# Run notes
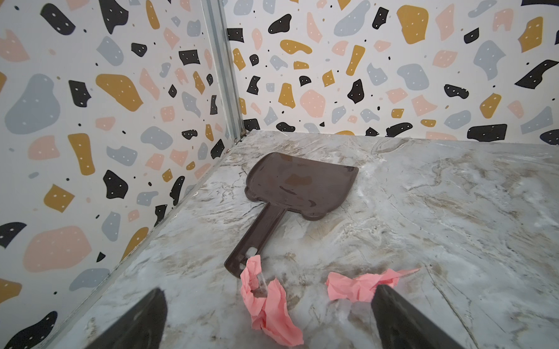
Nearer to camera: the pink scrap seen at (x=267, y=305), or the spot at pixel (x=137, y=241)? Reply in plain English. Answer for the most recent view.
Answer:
Should be the pink scrap seen at (x=267, y=305).
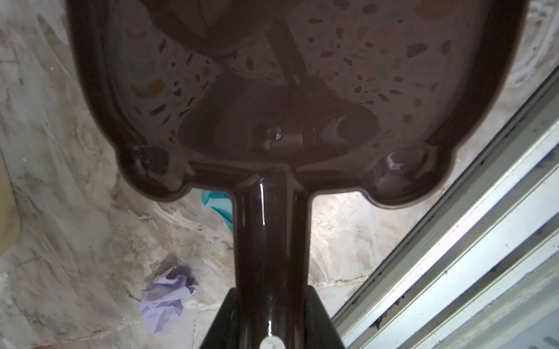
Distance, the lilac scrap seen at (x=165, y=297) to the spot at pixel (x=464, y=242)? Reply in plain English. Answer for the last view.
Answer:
That's roughly 21.0 cm.
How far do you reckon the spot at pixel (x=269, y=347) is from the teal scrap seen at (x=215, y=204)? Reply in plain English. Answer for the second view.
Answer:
The distance is about 8.5 cm.
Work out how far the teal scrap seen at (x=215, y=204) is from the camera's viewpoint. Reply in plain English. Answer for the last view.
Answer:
13.4 cm, roughly.
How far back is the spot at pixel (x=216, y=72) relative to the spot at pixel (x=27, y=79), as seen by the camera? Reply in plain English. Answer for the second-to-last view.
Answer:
I'd say 27.8 cm.
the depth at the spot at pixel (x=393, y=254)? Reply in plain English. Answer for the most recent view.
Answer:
Close to 15.0 cm.
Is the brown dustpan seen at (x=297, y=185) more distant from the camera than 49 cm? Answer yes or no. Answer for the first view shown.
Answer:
No
